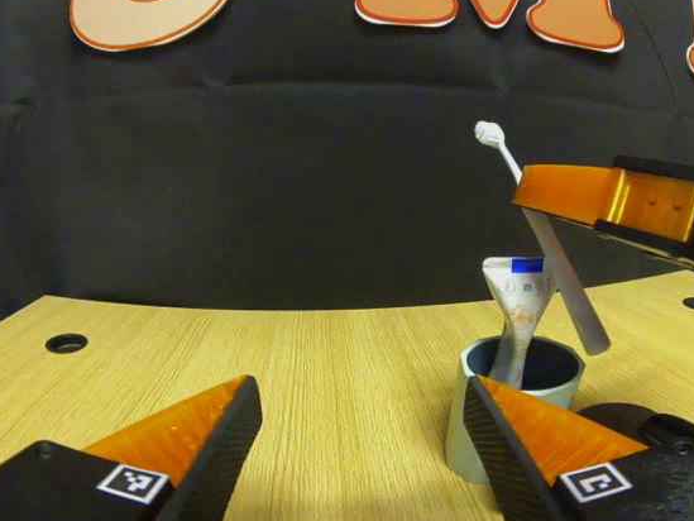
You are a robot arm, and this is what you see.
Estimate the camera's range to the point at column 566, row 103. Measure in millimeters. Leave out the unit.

448

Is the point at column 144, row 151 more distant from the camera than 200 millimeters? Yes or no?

Yes.

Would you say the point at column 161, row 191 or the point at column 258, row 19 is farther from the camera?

point at column 161, row 191

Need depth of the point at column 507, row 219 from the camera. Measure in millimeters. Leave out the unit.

522

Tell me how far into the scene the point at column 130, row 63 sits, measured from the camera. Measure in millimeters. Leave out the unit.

432

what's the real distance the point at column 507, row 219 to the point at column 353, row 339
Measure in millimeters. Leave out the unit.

275

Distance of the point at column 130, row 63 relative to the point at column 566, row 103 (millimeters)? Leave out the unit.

601

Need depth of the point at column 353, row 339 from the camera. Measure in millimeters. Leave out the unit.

498

